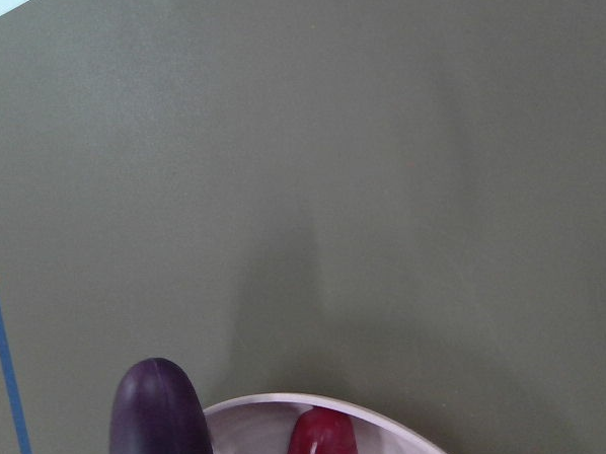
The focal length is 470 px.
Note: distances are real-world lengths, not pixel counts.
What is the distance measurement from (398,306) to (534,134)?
0.09 m

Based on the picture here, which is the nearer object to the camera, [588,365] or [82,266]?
[588,365]

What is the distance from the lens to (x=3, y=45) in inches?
10.90

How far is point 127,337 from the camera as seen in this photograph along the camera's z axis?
262 millimetres

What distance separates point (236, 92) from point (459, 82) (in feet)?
0.33

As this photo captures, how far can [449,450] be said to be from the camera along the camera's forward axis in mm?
203

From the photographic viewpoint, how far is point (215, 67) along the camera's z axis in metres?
0.23

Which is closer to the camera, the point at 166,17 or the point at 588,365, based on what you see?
the point at 588,365

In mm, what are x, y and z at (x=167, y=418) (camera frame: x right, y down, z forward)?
(-51, 73, 178)

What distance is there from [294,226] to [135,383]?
3.71 inches

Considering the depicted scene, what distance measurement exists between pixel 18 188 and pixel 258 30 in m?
0.18

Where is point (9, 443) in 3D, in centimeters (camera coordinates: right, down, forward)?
(-19.2, 14.2, 30.5)

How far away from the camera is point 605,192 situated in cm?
17.4

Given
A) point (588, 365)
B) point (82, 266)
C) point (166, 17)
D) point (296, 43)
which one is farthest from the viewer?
point (82, 266)

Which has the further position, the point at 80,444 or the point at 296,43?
the point at 80,444

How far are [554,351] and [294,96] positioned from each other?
152 millimetres

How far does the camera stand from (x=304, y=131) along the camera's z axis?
214 millimetres

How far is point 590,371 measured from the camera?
18.1 centimetres

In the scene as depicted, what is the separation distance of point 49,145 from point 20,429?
0.601 feet

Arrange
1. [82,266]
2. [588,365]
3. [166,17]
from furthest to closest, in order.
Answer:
[82,266], [166,17], [588,365]

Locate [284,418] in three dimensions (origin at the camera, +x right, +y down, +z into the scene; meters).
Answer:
(-0.009, 0.089, 0.218)

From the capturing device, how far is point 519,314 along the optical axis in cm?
18.9

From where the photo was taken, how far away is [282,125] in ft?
0.71
